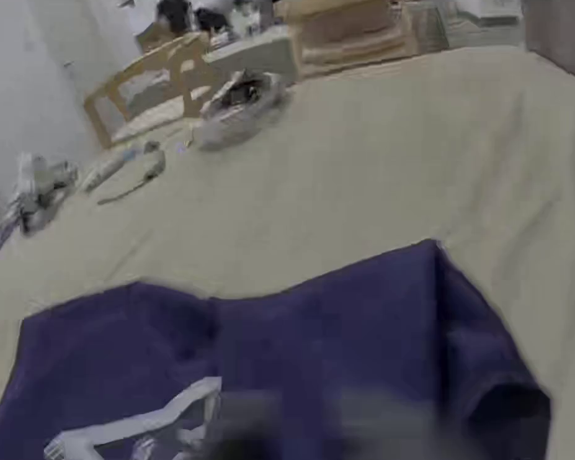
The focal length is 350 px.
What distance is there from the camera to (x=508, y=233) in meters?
0.31

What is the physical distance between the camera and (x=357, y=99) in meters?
0.71

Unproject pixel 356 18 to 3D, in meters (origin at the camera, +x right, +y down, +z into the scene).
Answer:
(0.290, -0.914, 1.337)

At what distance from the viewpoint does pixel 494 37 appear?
241.6 cm

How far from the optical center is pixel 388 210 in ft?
1.32

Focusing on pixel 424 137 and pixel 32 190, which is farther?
pixel 32 190

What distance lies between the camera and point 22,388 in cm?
34.0

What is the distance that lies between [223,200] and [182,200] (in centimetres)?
10.2

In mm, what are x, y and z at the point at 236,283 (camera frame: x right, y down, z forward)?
(-58, 60, 393)

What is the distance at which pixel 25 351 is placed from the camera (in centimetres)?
39.9

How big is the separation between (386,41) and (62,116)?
2.60 metres

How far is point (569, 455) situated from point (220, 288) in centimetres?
36.6

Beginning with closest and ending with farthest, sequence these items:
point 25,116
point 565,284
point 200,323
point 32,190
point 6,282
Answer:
1. point 565,284
2. point 200,323
3. point 6,282
4. point 32,190
5. point 25,116

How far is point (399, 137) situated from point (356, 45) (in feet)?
3.48

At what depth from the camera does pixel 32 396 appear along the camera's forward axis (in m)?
0.33

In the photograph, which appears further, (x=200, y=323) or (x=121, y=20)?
(x=121, y=20)

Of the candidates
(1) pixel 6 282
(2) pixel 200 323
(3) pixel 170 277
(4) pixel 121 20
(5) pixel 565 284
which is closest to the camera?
(5) pixel 565 284

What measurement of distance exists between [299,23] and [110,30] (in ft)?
9.17

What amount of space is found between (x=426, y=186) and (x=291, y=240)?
0.18 metres

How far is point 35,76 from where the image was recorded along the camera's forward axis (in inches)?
87.19

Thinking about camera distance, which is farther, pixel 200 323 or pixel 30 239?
pixel 30 239

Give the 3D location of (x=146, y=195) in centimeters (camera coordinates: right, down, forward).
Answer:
(-29.1, -7.3, 69.3)

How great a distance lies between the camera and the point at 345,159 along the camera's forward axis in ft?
1.72
